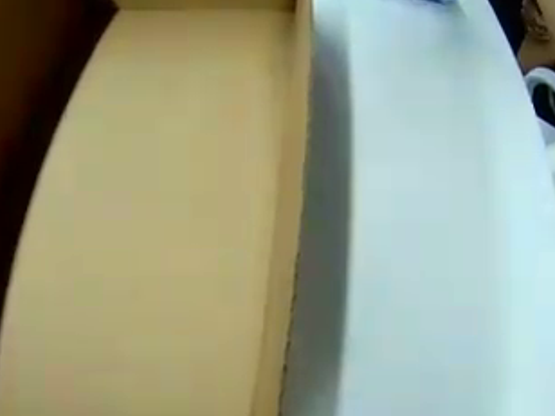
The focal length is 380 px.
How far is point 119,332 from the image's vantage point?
14.5 cm

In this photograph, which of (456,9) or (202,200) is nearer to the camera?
(202,200)

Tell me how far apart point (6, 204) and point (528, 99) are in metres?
0.347

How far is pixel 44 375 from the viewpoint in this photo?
133mm

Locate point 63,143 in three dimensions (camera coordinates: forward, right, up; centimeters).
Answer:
(18.3, -11.4, 4.0)

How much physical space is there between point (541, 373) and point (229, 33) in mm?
265

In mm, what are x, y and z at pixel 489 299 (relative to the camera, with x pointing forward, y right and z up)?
(167, 108, -41)

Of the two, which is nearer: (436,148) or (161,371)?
(161,371)

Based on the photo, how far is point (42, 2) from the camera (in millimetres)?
168

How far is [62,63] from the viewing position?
0.202 meters

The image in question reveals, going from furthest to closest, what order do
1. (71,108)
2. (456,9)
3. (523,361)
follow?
(456,9) > (71,108) > (523,361)

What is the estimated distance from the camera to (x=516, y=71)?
0.246 m

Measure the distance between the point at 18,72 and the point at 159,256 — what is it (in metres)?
0.133

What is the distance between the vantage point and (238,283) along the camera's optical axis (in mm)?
157

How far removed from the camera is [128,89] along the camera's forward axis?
19.9 cm

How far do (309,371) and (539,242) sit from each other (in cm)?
15.5

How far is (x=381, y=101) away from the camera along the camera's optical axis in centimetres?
21.1
